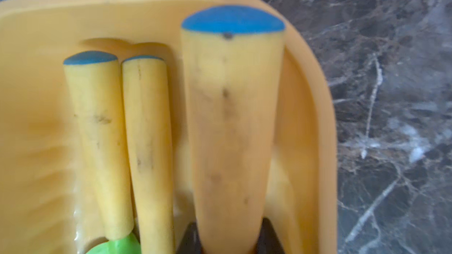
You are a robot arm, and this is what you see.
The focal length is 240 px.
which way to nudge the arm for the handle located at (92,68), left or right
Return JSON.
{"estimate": "left"}
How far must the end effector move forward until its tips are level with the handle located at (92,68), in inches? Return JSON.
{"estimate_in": 1.9}
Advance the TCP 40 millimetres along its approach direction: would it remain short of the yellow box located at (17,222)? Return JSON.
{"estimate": false}
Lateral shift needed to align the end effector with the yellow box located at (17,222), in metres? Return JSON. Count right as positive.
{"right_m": -0.110}
